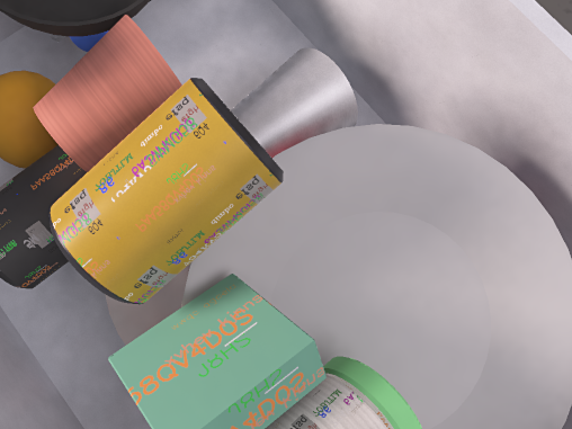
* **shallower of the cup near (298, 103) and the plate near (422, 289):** the plate
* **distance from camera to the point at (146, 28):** 53.5 centimeters
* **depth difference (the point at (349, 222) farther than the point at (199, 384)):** 9.4 centimeters
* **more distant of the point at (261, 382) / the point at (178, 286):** the point at (178, 286)
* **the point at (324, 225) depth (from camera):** 34.8 centimeters
